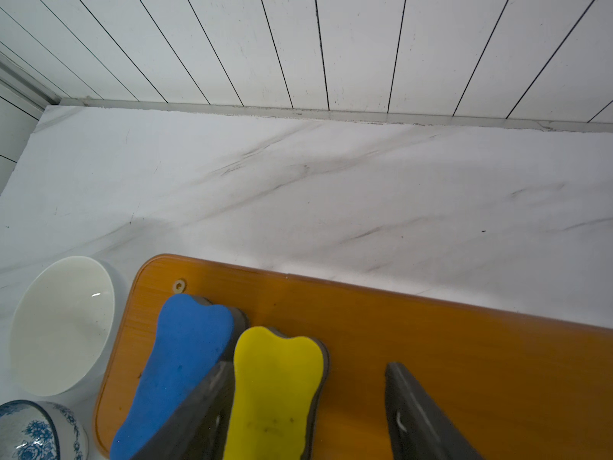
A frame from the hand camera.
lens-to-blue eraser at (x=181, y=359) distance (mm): 114
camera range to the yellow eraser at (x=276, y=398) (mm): 102
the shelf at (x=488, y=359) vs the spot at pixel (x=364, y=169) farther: spot at pixel (x=364, y=169)
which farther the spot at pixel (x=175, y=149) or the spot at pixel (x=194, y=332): spot at pixel (x=175, y=149)
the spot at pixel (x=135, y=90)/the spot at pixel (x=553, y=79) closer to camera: spot at pixel (x=553, y=79)
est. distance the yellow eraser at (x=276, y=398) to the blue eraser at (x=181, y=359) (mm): 46
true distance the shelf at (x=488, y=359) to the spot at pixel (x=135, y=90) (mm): 519
